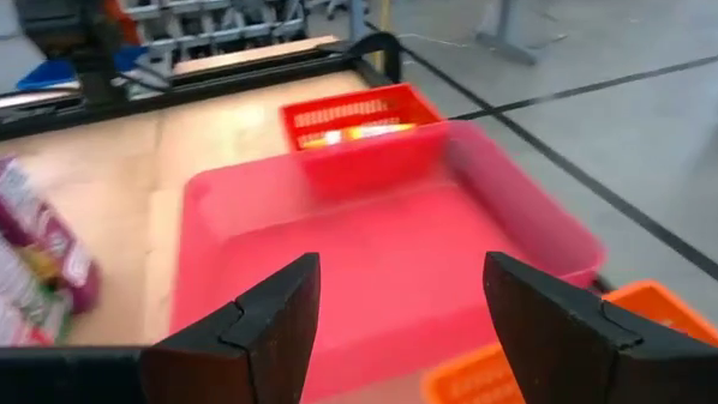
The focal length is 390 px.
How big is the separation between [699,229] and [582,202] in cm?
38.4

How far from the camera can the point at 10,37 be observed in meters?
3.60

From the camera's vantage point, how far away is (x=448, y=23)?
3.34m

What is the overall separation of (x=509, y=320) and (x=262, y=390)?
5.8cm

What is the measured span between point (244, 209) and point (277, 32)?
1.92m

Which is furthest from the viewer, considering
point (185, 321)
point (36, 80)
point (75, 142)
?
point (36, 80)

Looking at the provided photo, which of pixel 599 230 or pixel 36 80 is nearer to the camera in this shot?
pixel 599 230

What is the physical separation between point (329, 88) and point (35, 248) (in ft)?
1.38

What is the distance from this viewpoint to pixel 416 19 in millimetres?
3466

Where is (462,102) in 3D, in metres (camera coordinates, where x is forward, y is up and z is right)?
(2.239, 0.575, 0.600)

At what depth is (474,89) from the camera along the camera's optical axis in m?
2.36

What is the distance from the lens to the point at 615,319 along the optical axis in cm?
6.6

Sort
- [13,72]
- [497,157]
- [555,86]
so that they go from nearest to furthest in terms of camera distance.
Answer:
[497,157]
[555,86]
[13,72]

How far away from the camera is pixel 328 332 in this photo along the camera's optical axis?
0.27 meters

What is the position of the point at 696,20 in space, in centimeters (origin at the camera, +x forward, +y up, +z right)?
(295.8, 140.0, 261.0)

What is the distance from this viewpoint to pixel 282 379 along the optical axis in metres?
0.07

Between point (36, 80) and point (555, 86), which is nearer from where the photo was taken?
point (36, 80)

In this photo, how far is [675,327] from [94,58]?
2.136 feet

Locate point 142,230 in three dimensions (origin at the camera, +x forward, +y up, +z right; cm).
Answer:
(36.9, -2.7, -20.5)

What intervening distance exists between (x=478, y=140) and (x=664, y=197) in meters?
1.63

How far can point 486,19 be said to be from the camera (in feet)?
10.29

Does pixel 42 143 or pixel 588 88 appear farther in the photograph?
pixel 588 88

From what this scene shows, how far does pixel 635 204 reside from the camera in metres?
1.51
